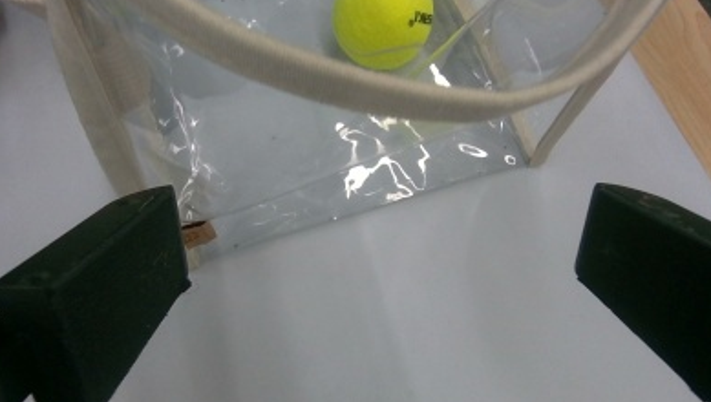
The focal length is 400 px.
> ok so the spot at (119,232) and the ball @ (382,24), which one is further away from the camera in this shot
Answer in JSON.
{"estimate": "ball @ (382,24)"}
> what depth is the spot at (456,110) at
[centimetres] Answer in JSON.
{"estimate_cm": 7.7}
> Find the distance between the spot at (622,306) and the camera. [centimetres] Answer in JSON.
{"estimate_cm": 7.9}
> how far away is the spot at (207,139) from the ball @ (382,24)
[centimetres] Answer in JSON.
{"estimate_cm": 14.0}
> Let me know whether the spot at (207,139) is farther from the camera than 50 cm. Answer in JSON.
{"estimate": false}
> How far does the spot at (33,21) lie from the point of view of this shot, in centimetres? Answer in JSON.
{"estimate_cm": 30.2}
